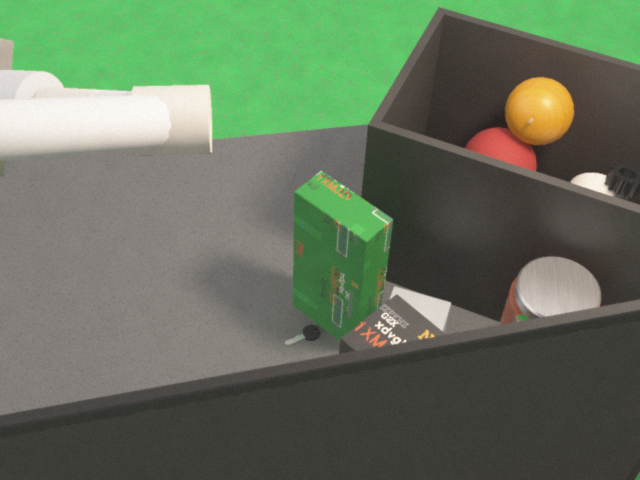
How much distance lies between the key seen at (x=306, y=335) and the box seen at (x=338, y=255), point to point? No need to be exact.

136 mm

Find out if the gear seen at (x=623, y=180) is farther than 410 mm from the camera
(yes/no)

Yes

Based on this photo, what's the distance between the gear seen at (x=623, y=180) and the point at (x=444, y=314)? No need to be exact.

219 mm

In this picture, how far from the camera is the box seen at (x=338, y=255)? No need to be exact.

904 mm

